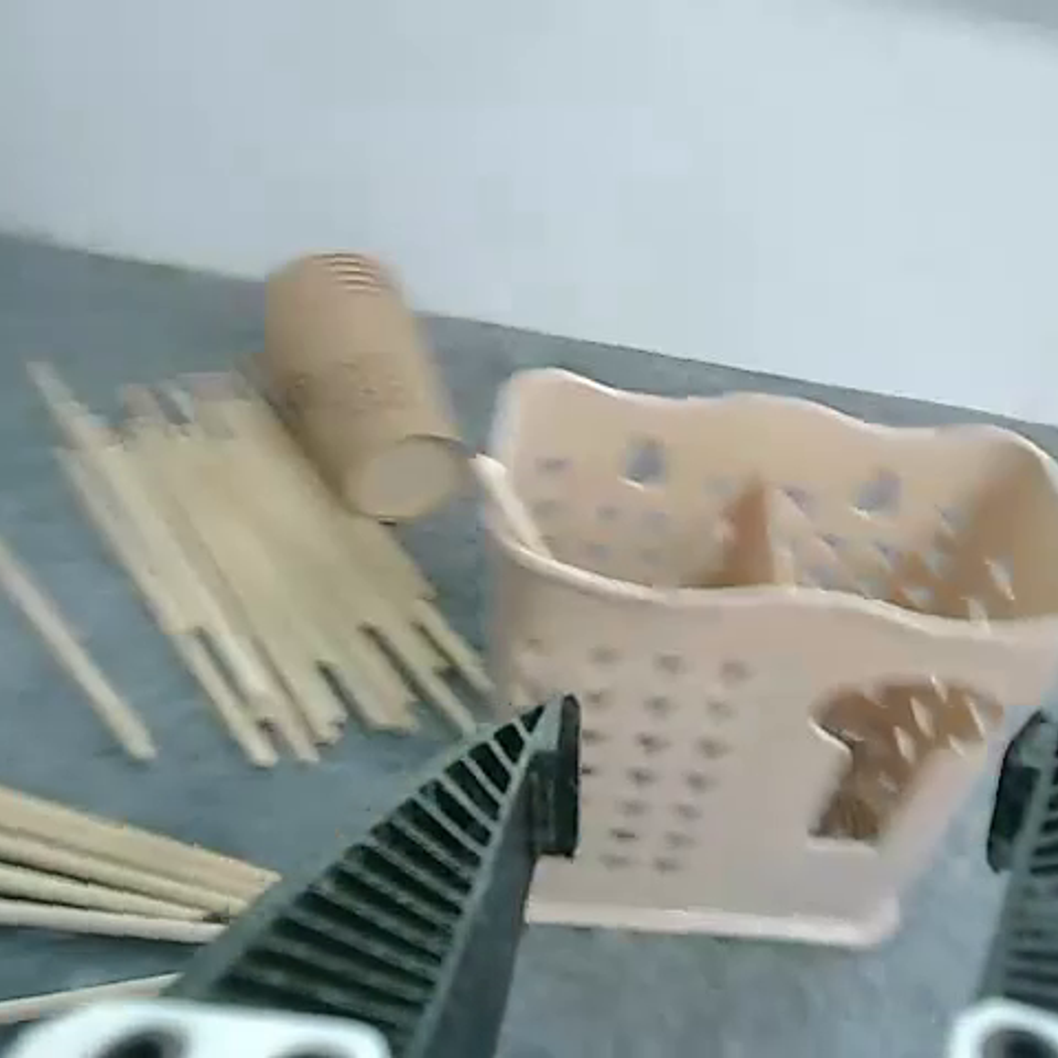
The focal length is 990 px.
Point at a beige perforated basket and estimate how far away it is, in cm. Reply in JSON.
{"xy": [794, 640], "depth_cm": 22.9}
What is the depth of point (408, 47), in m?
0.487
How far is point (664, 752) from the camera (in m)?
0.258
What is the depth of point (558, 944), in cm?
30.8
